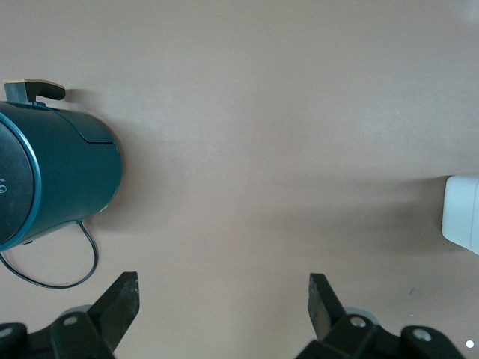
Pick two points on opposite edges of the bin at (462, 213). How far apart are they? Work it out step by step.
Actual size ≈ 13.9 cm
Opposite edges: (460, 176), (460, 245)
Size in pixels = 245 - 176 = 69 px
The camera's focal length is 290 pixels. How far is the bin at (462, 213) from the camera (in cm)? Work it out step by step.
Depth = focal length * actual size / size in pixels = 290 * 13.9 / 69 = 58.4 cm
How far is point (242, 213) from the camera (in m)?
0.63
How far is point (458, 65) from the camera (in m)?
0.59
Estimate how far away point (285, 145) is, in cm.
61.5
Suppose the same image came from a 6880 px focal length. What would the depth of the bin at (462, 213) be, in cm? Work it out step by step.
Depth = focal length * actual size / size in pixels = 6880 * 13.9 / 69 = 1386.0 cm
